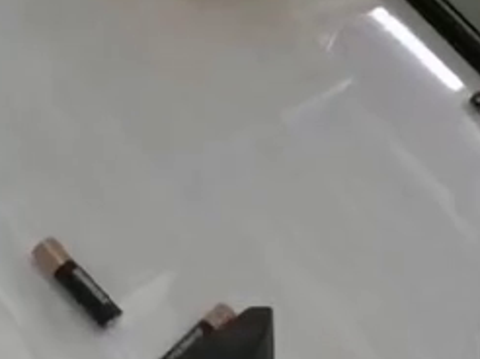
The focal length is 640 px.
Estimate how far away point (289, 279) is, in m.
0.31
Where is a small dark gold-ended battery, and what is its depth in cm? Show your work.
Position in the image: (53, 262)
Endpoints: (38, 244), (114, 320)
Size in the image = √((114 - 38)² + (320 - 244)²) = 107 px
True size ≈ 4.4 cm
Distance from the camera = focal length · true size / size in the image = 640 · 4.4 / 107 = 26.3 cm
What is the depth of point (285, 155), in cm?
35.5
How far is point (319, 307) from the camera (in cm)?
30.9
